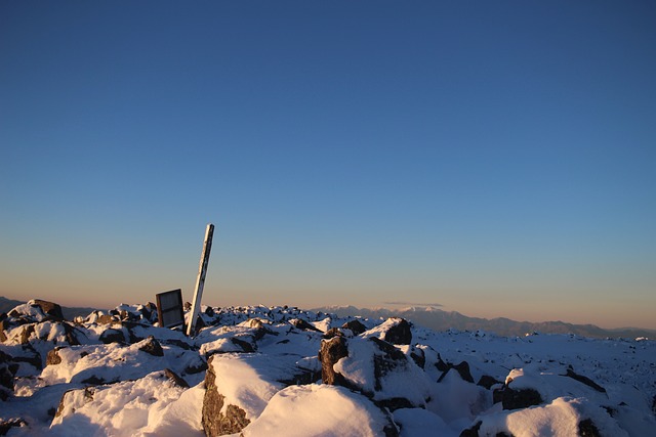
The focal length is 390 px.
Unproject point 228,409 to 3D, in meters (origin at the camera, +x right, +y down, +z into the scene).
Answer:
(-1.13, 2.16, 4.36)

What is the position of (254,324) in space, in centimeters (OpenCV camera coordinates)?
(-235, 342, 1241)

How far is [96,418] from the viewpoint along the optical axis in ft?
18.3

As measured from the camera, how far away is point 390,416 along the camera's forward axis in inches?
147

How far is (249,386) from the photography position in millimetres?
4602

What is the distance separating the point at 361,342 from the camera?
5.14 metres

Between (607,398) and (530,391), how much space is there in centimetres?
177

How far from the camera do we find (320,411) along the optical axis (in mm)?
3703

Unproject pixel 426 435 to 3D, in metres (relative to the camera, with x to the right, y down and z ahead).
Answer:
(1.06, 2.33, 4.15)

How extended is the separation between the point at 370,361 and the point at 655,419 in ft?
10.7

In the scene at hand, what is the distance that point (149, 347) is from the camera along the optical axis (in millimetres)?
8961

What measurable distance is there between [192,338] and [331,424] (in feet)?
35.7

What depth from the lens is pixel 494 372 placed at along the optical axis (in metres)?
9.12

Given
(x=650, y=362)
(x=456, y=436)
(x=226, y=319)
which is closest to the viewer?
(x=456, y=436)

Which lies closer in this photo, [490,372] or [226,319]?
[490,372]

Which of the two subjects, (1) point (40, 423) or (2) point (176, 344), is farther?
(2) point (176, 344)

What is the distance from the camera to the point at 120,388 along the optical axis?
624 centimetres

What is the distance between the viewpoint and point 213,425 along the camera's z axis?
14.7 ft

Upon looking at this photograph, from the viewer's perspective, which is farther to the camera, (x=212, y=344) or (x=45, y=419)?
(x=212, y=344)

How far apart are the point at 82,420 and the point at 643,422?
718cm

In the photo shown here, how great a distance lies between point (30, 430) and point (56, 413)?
0.39 meters

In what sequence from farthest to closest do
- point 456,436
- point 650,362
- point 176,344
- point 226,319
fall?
point 226,319 → point 650,362 → point 176,344 → point 456,436

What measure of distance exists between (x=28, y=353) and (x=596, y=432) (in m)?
12.9
